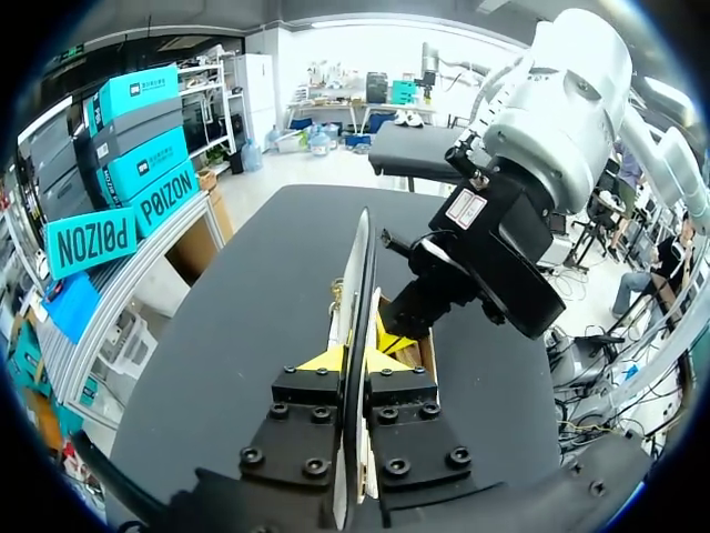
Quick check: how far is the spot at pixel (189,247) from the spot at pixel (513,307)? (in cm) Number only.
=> 132.4
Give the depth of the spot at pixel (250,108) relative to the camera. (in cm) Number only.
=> 328.3
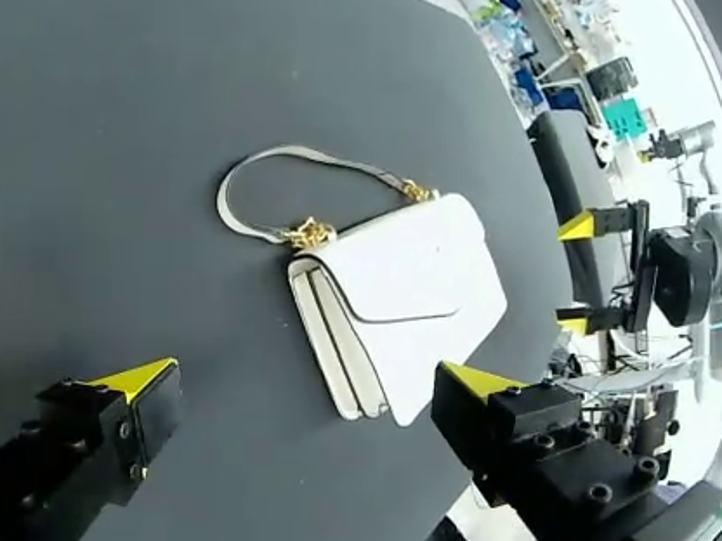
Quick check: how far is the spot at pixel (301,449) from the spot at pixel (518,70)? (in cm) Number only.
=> 478.3
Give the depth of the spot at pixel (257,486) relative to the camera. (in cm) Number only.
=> 21.6
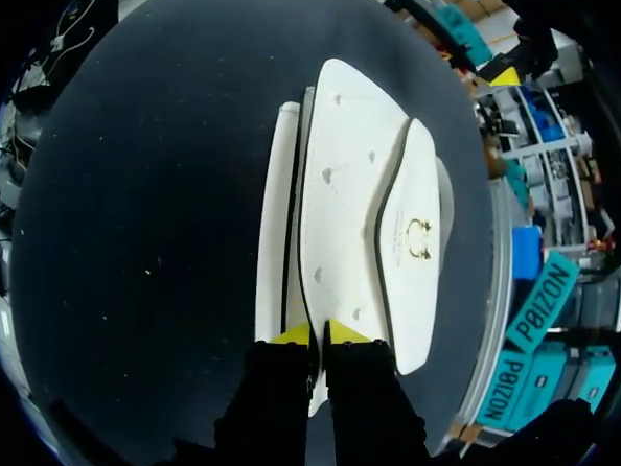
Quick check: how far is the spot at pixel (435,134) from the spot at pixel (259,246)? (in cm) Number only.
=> 29.1
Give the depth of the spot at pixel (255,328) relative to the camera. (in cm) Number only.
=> 13.0
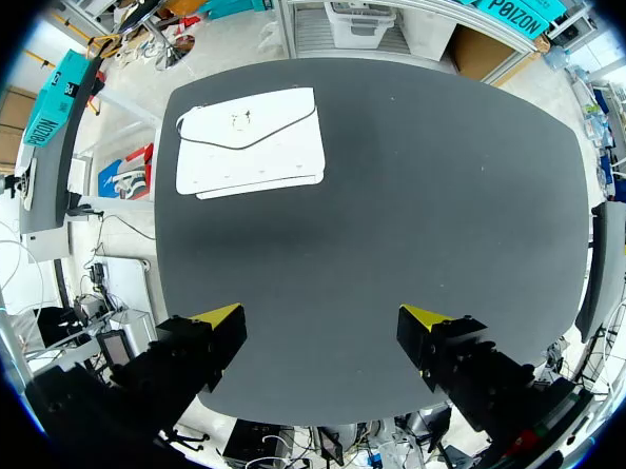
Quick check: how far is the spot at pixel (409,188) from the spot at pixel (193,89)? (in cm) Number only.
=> 42.1
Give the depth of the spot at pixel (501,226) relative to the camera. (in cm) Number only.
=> 29.9
